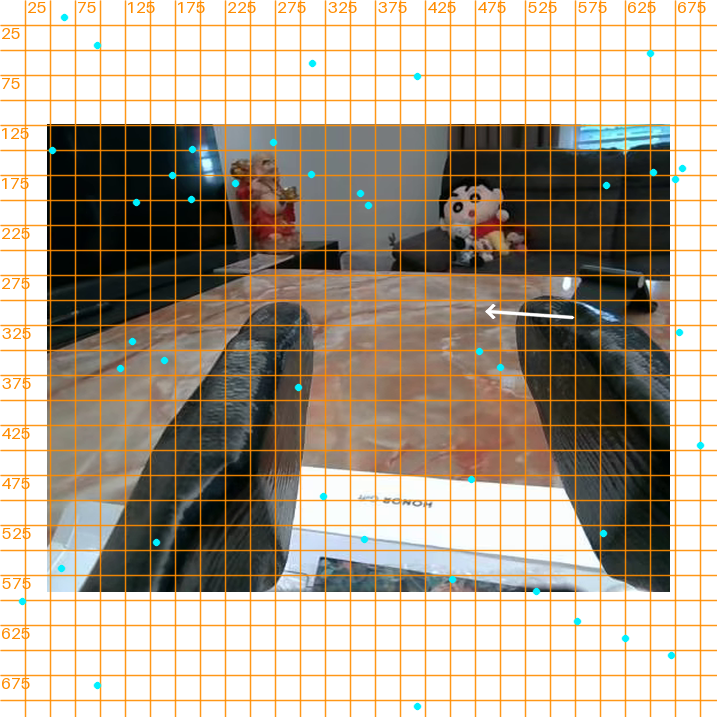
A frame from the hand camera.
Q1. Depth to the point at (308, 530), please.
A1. It's about 24.0cm away.

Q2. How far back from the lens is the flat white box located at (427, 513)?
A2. Roughly 23.8cm.

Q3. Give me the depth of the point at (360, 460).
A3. Maybe 34.2cm.

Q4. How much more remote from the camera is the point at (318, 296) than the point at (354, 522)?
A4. The point at (318, 296) is farther by 51.8cm.

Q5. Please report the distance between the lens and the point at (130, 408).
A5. About 45.9cm from the camera.

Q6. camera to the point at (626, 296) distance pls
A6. Looks like 51.7cm.

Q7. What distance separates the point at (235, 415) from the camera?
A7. I'd say 6.0cm.

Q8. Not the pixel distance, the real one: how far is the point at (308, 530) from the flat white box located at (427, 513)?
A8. ~6.2cm

